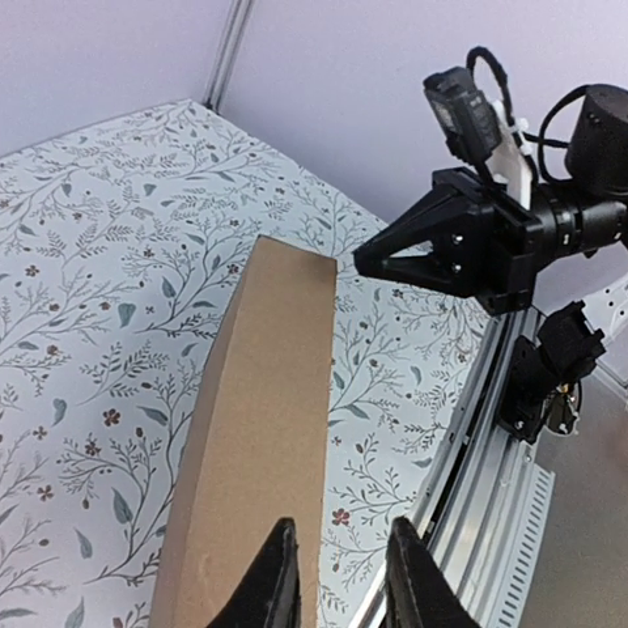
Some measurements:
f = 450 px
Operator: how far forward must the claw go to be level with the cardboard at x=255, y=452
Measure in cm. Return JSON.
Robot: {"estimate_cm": 9.5}
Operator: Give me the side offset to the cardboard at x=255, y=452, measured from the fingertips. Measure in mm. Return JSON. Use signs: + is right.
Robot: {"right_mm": -43}
